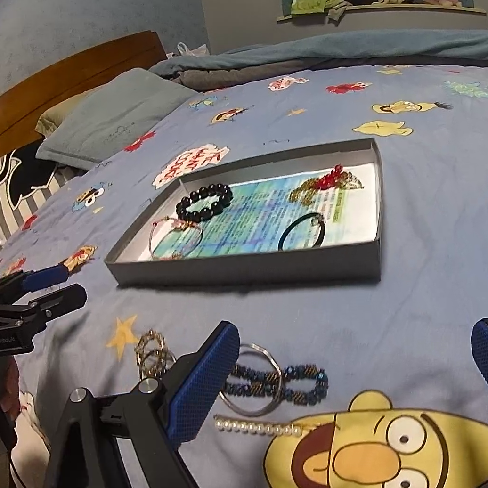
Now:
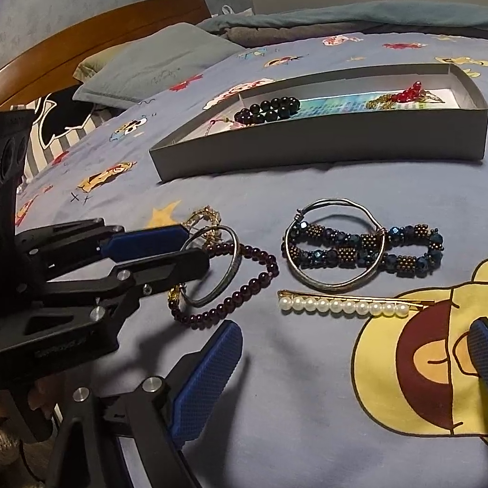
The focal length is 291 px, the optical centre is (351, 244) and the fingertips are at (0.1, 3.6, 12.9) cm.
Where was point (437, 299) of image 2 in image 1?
[323, 422]
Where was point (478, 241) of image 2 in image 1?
[358, 375]
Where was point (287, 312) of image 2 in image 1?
[221, 430]
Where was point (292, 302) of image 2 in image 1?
[223, 424]
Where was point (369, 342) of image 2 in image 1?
[274, 453]
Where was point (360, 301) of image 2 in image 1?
[267, 425]
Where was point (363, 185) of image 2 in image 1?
[271, 321]
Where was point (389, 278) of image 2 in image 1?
[288, 405]
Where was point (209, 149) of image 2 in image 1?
[153, 269]
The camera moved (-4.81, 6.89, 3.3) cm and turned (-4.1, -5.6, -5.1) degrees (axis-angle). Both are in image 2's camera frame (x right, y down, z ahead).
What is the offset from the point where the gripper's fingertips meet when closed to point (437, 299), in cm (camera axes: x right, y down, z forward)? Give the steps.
Match in image 1: (323, 422)
Lens distortion: too large to triangulate
Depth by eye ≈ 12.0 cm
Right of the camera ≈ 3.7 cm
Down from the camera ≈ 2.4 cm
Offset = (right, down, depth) − fingertips = (3.7, 2.4, 12.0) − (0.1, 3.6, 12.9) = (3.6, -1.2, -0.9) cm
Between the fingers? maybe
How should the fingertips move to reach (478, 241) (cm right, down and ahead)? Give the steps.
Match in image 1: (358, 375)
Lens distortion: too large to triangulate
Depth by eye ≈ 13.0 cm
Right of the camera ≈ 6.1 cm
Down from the camera ≈ -0.1 cm
Offset = (right, down, depth) − fingertips = (6.1, -0.1, 13.0) − (0.1, 3.6, 12.9) = (6.0, -3.7, 0.1) cm
Between the fingers? no
